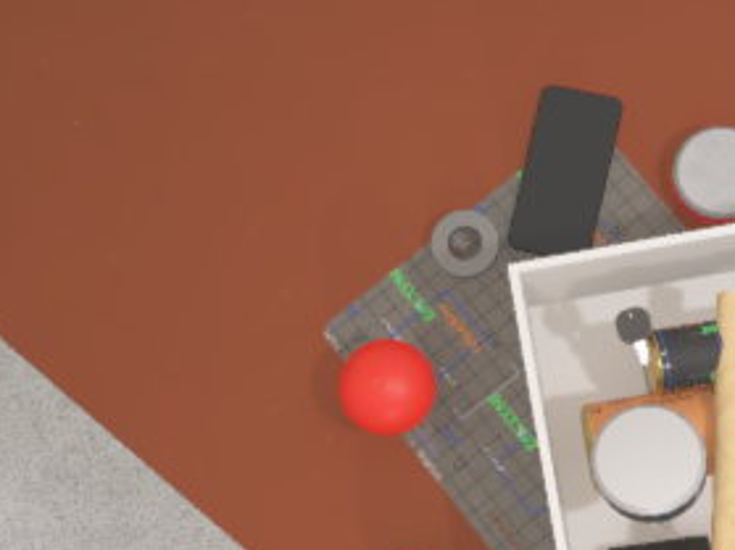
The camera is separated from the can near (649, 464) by 29.1 inches.
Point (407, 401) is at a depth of 34.4 inches.
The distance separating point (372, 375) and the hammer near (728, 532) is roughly 12.4 inches.
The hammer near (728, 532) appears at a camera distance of 28.9 inches.
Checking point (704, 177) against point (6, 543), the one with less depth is point (704, 177).
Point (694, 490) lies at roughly 28.5 inches from the camera.
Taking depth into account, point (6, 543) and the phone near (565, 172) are 47.9 inches apart.
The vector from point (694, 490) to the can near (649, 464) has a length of 1.5 inches.
